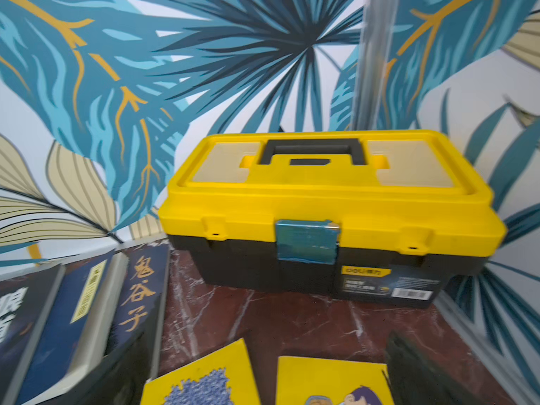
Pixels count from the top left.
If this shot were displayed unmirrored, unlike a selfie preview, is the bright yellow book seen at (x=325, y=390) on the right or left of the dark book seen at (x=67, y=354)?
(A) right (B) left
A
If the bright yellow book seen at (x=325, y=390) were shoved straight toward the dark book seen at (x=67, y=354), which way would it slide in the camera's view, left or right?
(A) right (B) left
B
